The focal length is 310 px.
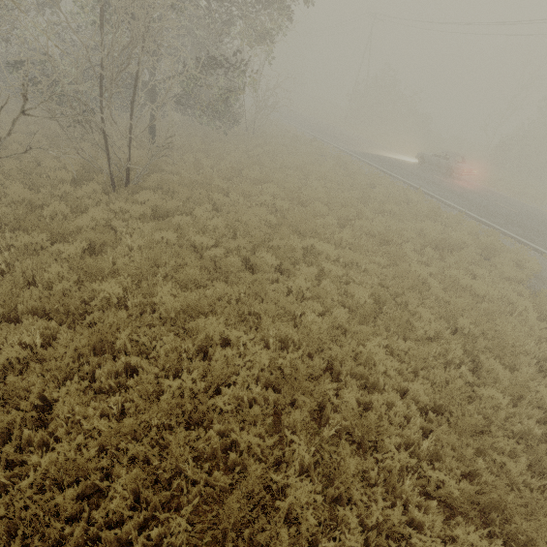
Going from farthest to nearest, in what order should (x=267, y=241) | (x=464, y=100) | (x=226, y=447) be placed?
(x=464, y=100) → (x=267, y=241) → (x=226, y=447)

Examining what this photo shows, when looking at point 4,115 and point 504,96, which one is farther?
point 504,96

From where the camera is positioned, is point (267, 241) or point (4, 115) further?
point (4, 115)

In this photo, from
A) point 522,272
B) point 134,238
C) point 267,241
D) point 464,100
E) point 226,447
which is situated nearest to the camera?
point 226,447

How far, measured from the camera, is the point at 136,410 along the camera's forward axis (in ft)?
14.4

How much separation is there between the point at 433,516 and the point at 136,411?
413cm

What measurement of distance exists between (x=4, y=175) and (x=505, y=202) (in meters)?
23.6

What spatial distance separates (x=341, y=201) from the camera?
13374 mm

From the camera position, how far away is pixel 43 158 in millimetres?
12193

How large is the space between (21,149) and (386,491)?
53.2ft

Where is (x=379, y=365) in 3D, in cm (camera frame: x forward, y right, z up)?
(547, 191, -167)

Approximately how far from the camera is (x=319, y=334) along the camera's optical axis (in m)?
6.19

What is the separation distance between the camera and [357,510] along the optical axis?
11.9 ft

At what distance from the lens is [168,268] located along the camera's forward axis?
24.1ft

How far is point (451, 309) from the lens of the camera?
724cm

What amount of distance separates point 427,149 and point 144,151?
3066 centimetres

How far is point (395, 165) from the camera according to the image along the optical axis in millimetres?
22587

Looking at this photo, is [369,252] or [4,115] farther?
[4,115]

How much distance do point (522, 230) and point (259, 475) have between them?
1614 centimetres

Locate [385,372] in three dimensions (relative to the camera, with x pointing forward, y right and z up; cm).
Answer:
(562, 210, -184)

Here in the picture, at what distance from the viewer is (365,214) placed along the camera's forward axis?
12.2 m

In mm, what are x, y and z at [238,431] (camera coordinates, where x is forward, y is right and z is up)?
(4086, -462, -2122)
